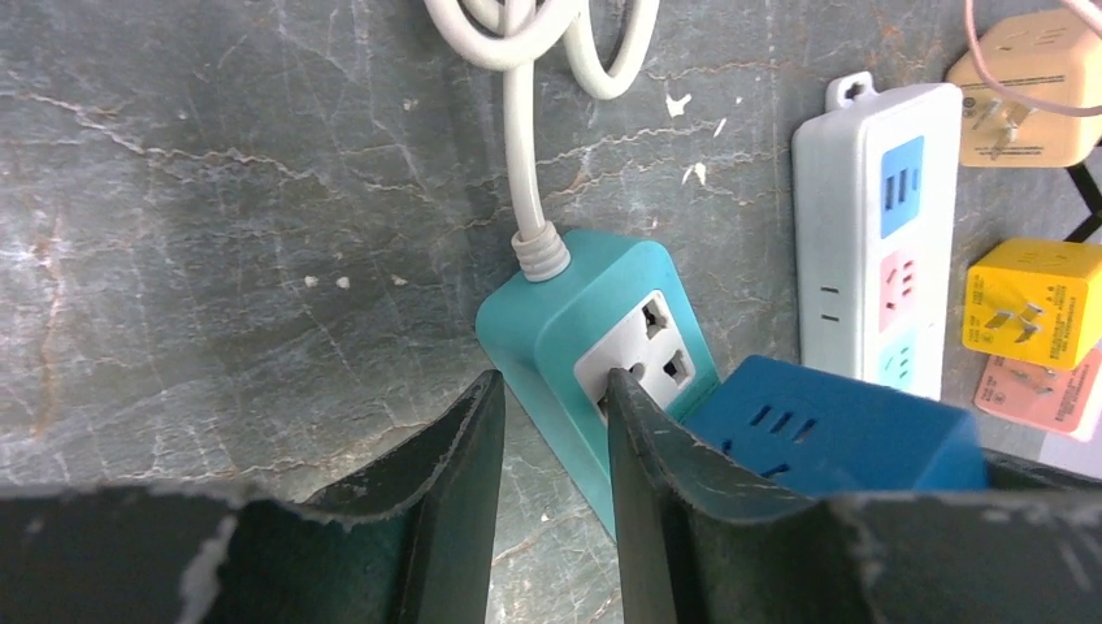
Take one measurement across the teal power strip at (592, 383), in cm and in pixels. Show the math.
Physical span ≈ 5.4 cm
Edges: (534, 423), (694, 314)
Span in pixels = √((694 − 534)² + (423 − 314)²) = 194 px
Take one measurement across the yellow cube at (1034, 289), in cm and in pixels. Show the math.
Physical span ≈ 7.9 cm
Edges: (1029, 362), (1038, 239)
Span in pixels = √((1038 − 1029)² + (362 − 239)²) = 123 px
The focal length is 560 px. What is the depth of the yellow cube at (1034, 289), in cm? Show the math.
Distance from the camera = focal length × physical span ÷ span in pixels = 560 × 7.9 ÷ 123 = 36.0 cm
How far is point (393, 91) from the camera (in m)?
0.130
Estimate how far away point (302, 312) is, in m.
0.129
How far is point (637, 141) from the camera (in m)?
0.175
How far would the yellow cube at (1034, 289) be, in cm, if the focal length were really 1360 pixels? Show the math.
Distance from the camera = focal length × physical span ÷ span in pixels = 1360 × 7.9 ÷ 123 = 87.3 cm
